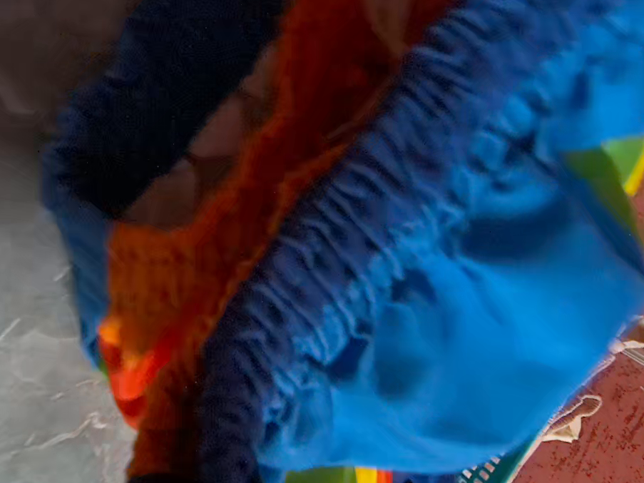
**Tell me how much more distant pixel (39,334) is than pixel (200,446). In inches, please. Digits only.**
1.1

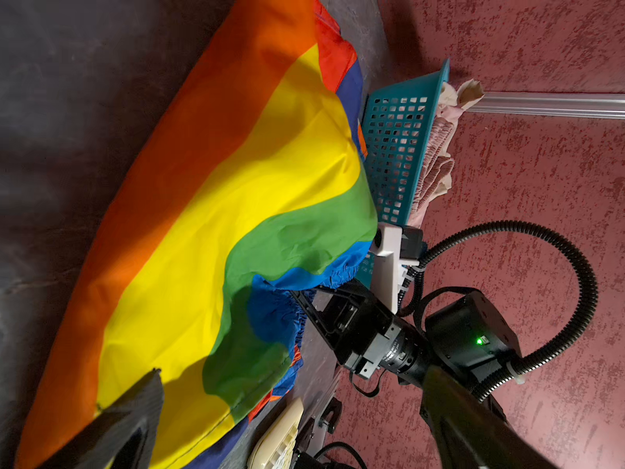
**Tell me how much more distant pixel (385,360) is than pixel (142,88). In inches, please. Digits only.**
6.4

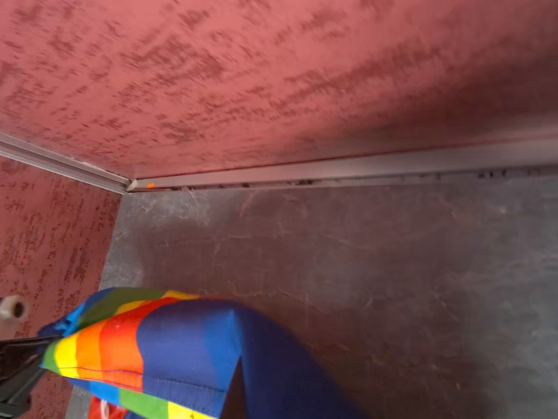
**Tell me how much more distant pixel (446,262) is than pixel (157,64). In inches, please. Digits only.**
1.7

